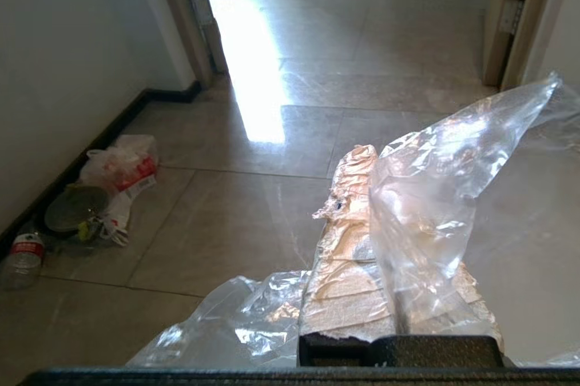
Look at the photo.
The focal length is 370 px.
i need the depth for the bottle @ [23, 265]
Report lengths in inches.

Close to 34.4 in.

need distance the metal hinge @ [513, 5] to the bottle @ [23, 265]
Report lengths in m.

Roughly 1.555 m.

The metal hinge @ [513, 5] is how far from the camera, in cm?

The camera is 119.1 cm from the metal hinge @ [513, 5].

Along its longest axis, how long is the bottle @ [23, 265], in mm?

around 154 mm

